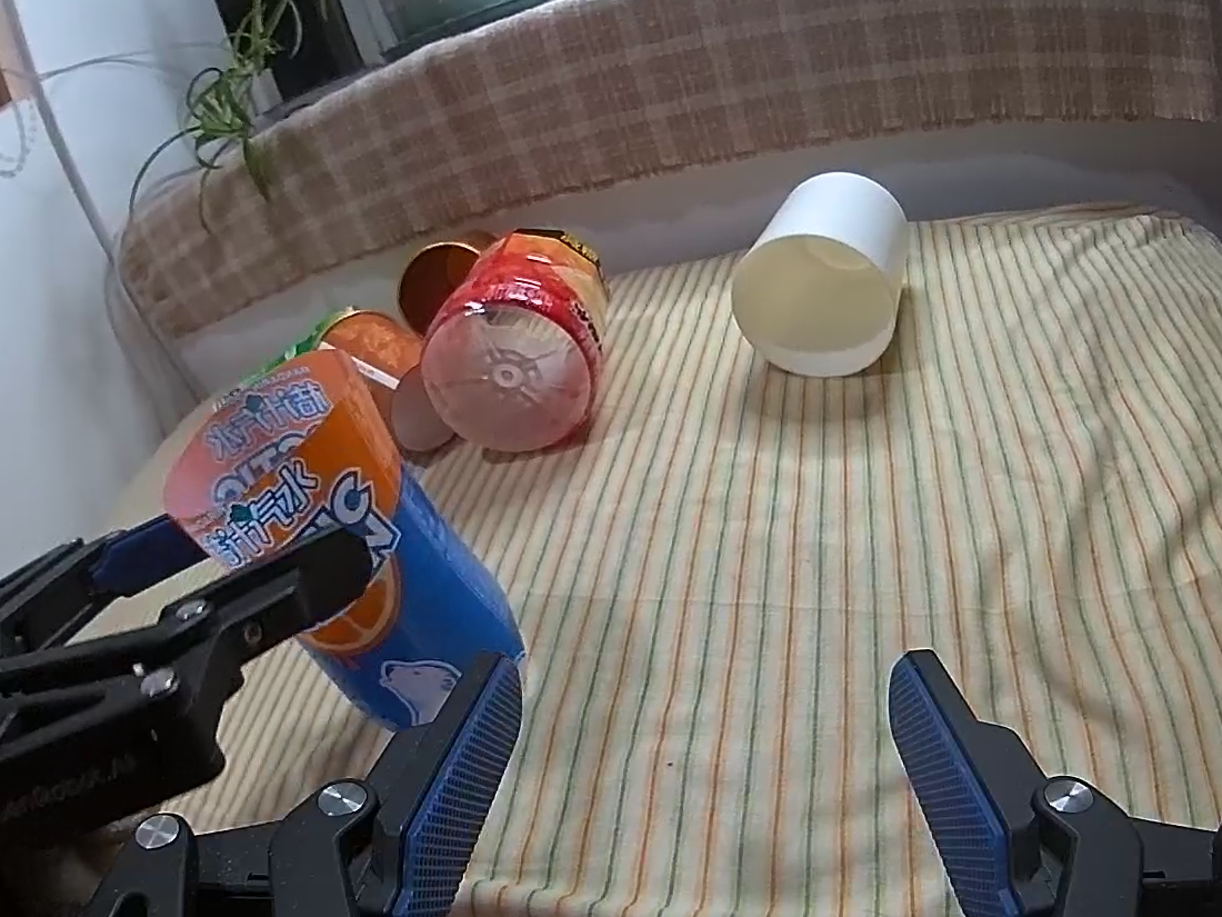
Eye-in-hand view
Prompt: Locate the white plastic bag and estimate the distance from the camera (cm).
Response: Not in the image

